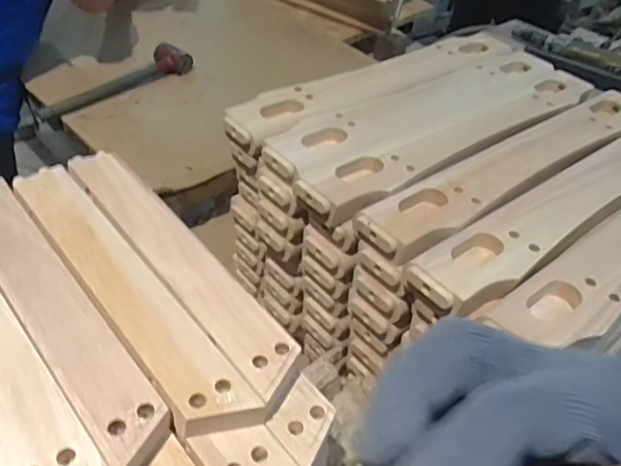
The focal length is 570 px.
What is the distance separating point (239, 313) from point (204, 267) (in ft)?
0.173

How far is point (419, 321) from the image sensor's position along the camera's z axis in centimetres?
53.0

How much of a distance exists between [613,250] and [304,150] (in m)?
0.318

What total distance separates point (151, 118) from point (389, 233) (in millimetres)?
648

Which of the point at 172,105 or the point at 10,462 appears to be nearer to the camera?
the point at 10,462

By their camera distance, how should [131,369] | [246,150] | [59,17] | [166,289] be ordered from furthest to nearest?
[59,17], [246,150], [166,289], [131,369]

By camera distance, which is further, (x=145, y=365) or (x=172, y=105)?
(x=172, y=105)

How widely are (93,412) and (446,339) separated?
241 millimetres

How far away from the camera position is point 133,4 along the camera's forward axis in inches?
57.10

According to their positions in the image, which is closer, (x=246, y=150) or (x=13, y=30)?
(x=246, y=150)

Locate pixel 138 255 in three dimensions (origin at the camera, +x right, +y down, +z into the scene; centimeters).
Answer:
(-12.8, 1.7, 42.4)

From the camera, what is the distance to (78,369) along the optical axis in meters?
0.348

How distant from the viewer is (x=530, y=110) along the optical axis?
75.4 cm

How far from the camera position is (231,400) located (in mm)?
343

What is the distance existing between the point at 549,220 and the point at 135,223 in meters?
0.390

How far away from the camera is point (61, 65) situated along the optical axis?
1183 millimetres

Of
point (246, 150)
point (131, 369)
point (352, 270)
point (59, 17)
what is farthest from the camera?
point (59, 17)

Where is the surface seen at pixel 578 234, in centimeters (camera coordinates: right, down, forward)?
(26.2, 0.1, 56.4)

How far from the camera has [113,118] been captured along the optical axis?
101.0 centimetres

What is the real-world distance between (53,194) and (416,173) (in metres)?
0.352

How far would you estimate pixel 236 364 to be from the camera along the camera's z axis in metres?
0.362

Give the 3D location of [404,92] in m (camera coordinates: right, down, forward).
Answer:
(0.123, -0.184, 0.752)

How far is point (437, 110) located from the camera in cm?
72.5
